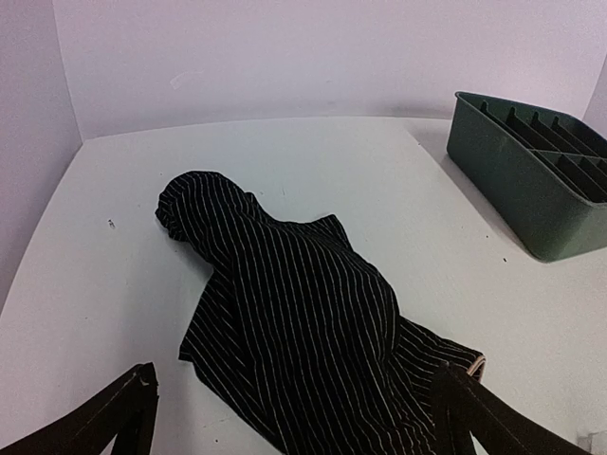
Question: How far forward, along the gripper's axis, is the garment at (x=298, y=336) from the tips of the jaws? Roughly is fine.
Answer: 7 cm

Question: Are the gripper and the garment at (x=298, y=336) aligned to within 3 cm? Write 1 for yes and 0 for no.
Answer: 0

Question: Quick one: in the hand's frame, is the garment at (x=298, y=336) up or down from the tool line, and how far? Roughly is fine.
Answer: down: 5 cm

